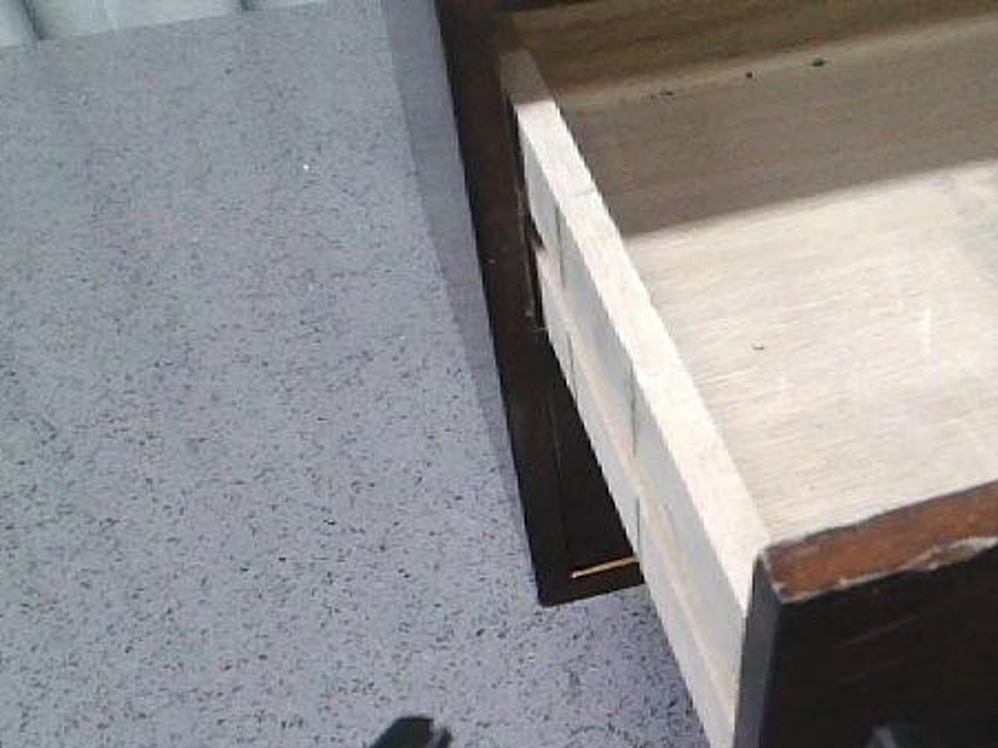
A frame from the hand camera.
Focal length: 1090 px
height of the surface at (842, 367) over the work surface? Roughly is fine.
12 cm.
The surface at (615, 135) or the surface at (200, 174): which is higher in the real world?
The surface at (615, 135).
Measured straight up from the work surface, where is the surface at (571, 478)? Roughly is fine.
6 cm.
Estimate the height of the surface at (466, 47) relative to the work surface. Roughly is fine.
19 cm.
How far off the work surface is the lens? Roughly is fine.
30 cm.
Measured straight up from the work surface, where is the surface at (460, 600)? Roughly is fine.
0 cm.
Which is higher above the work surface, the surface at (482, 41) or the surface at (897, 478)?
The surface at (482, 41).
